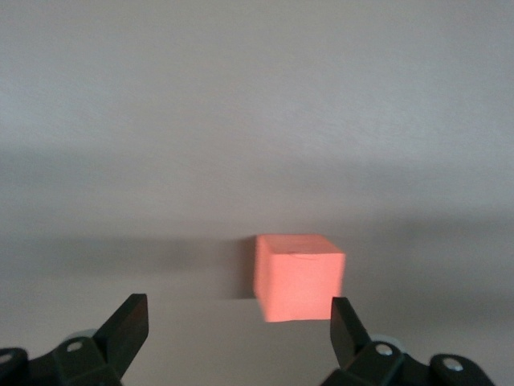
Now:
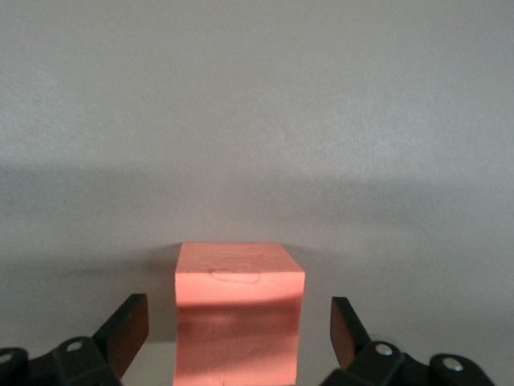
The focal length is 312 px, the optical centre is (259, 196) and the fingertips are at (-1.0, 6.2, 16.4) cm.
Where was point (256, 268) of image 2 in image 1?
[314, 250]
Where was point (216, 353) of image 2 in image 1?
[291, 301]
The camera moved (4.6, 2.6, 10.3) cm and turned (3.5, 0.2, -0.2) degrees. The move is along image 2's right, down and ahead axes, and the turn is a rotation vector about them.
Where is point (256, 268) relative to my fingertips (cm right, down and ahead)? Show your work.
In image 1: (314, 250)
Lens distortion: small
Corrected for the turn = (314, 250) rotated by (-3.5, -0.2, 0.2) degrees = (313, 270)
Parallax in x = 313 - 256 = 57 px
Pixels from centre = 313 - 259 = 54 px
Depth = (focal length * move right - pixels from centre * move ahead) / parallax = (312 * 4.6 - 54 * 10.3) / 57 = (1435.2 - 556.2) / 57 = 879 / 57 = 15.4 cm
Right of the camera = (x - centre x) * depth / focal length = (256 - 259) * 15.4 / 312 = -0.1 cm
Down from the camera = (y - centre y) * depth / focal length = (268 - 196) * 15.4 / 312 = 3.6 cm
From the fingertips = (right, down, depth) - fingertips = (-0.1, 3.6, 15.4) - (-1.0, 6.2, 16.4) = (0.9, -2.6, -1.0) cm
Between the fingers? no
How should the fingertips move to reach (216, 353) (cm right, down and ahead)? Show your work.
In image 1: (291, 301)
Lens distortion: small
Corrected for the turn = (291, 301) rotated by (-3.5, -0.2, 0.2) degrees = (290, 323)
Parallax in x = 290 - 216 = 74 px
Pixels from centre = 290 - 259 = 31 px
Depth = (focal length * move right - pixels from centre * move ahead) / parallax = (312 * 4.6 - 31 * 10.3) / 74 = (1435.2 - 319.3) / 74 = 1115.9 / 74 = 15.1 cm
Right of the camera = (x - centre x) * depth / focal length = (216 - 259) * 15.1 / 312 = -2.1 cm
Down from the camera = (y - centre y) * depth / focal length = (353 - 196) * 15.1 / 312 = 7.6 cm
From the fingertips = (right, down, depth) - fingertips = (-2.1, 7.6, 15.1) - (-1.0, 6.2, 16.4) = (-1.1, 1.4, -1.3) cm
Between the fingers? maybe
